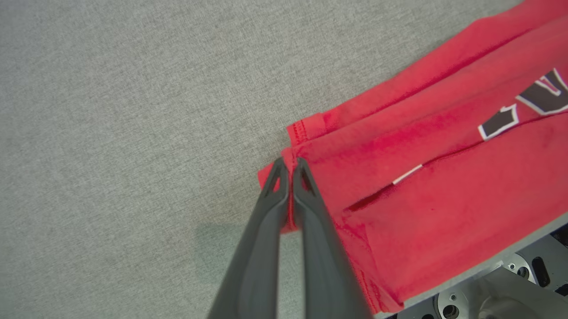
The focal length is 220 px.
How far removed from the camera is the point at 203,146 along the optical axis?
0.496ft

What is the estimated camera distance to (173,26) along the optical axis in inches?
5.95

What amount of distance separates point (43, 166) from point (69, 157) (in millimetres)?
26

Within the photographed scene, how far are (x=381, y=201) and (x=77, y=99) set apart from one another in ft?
0.754

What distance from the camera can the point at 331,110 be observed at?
147 millimetres

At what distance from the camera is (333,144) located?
135 millimetres

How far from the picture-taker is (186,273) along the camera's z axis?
15.7 centimetres

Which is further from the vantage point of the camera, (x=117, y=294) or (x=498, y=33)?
(x=117, y=294)

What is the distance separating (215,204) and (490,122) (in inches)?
7.77

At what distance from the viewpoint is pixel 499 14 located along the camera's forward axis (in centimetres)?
13.7

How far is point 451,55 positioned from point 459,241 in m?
0.127

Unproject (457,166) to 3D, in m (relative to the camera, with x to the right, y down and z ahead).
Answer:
(0.117, 0.010, 0.143)

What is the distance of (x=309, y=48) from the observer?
0.487ft

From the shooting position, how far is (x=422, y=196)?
0.473 feet

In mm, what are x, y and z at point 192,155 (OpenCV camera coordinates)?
(-64, 2, 152)

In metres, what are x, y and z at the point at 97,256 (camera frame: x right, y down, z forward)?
(-0.140, 0.078, 0.157)

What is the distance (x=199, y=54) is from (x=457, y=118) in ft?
0.584

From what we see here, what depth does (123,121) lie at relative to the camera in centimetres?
15.3

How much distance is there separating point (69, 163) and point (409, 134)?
0.242 meters
